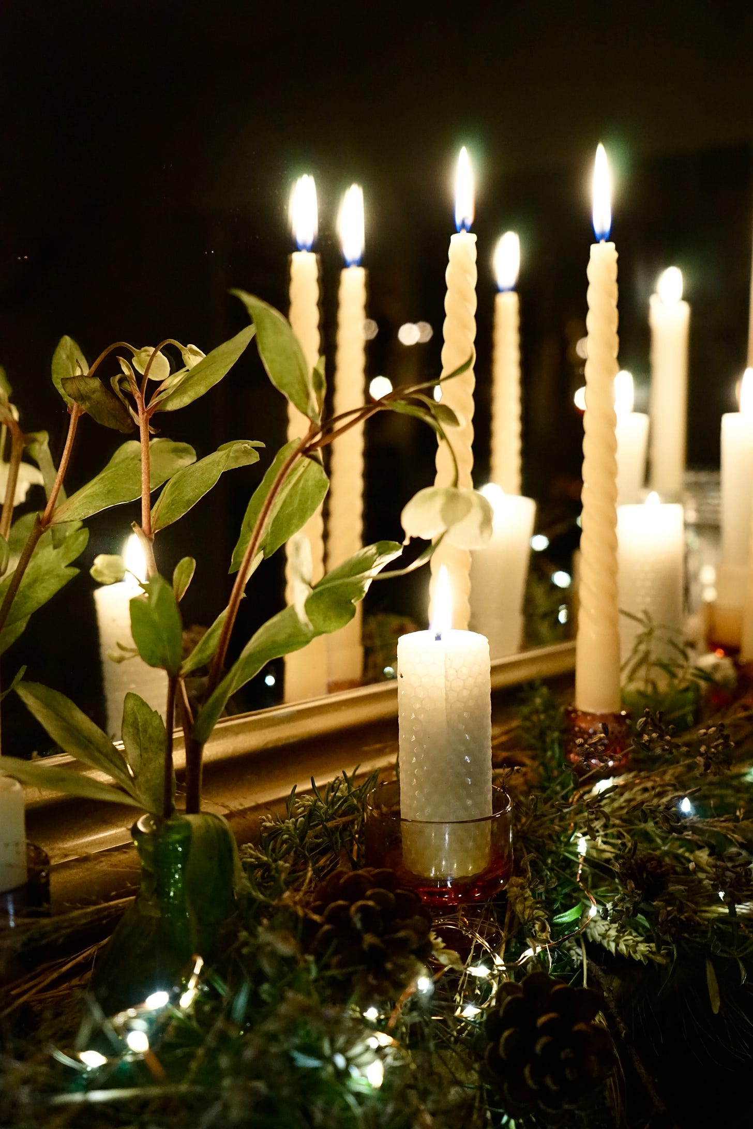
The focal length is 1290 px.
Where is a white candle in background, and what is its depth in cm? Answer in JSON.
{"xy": [602, 470], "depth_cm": 71.6}
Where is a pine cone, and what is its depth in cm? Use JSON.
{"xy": [369, 934], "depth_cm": 46.8}
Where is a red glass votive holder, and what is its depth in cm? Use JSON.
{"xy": [441, 849], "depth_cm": 55.4}
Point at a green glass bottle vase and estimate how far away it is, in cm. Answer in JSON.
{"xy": [170, 909], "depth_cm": 47.8}
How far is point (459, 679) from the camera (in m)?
0.552
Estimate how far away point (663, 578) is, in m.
0.851
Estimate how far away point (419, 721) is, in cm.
55.7
